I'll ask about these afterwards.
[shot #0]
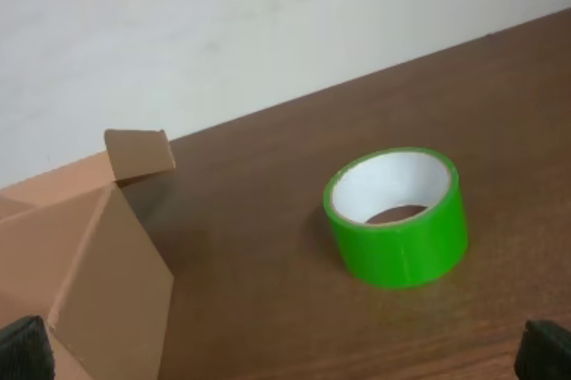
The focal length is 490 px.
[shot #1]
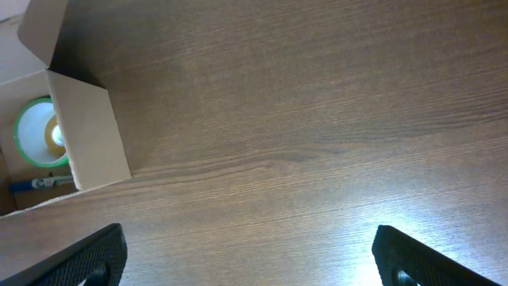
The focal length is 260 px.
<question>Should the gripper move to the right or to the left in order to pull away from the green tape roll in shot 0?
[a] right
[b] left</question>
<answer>[b]</answer>
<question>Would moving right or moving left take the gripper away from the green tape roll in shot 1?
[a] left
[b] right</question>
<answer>[b]</answer>
